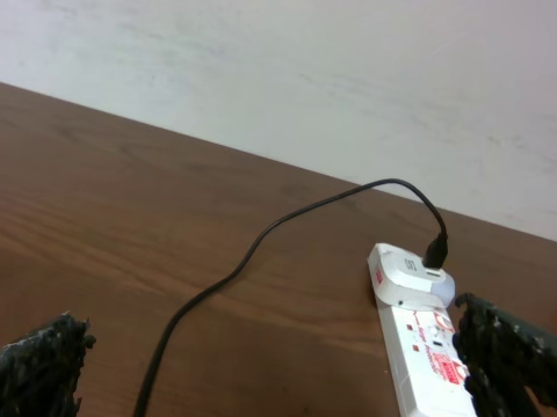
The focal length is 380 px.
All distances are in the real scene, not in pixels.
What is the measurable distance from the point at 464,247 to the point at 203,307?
36.6 centimetres

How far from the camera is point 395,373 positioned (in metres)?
0.295

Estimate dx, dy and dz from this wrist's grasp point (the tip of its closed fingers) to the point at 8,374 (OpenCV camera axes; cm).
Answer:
(-4.4, -0.4, -2.9)

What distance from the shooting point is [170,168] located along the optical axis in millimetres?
480

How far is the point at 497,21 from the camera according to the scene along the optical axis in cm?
50.0

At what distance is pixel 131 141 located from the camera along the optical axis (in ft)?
1.686

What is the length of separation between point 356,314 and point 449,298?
0.271 feet

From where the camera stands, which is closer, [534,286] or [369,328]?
[369,328]

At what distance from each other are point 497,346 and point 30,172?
0.452m

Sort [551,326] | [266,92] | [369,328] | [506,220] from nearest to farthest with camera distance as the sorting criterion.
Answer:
[369,328] < [551,326] < [266,92] < [506,220]

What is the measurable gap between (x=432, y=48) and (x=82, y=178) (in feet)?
1.583

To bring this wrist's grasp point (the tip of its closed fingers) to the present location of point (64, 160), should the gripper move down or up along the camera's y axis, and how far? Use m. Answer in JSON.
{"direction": "up", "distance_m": 0.092}

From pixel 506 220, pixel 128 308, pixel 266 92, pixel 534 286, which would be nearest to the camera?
pixel 128 308

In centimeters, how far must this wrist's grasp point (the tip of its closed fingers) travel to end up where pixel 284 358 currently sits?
20.6

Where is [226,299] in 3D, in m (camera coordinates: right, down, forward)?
(-0.044, 0.078, 0.319)

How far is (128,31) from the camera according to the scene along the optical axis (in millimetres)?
551

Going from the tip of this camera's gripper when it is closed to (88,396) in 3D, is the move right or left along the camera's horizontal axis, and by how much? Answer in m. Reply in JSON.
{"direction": "left", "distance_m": 0.112}

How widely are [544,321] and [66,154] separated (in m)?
0.574

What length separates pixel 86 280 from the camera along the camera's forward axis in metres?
0.296

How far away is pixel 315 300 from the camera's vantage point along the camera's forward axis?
34.6 cm

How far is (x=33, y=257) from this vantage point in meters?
0.301

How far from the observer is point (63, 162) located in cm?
42.8

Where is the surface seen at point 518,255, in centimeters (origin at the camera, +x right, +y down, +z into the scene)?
(32.5, 6.4, 52.4)

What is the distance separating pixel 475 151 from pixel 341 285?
0.355 meters

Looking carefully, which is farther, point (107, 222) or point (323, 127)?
point (323, 127)

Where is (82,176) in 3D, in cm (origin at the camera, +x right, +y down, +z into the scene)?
(-22.2, -3.6, 41.6)

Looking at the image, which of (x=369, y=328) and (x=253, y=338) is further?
(x=369, y=328)
